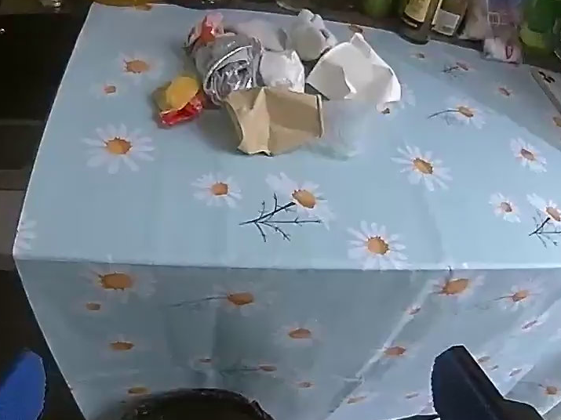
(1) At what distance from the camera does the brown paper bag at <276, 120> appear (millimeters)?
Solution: 440 mm
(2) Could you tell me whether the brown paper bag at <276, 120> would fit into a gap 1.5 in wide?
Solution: no
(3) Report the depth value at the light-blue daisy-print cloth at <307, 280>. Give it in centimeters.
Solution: 39.9 cm
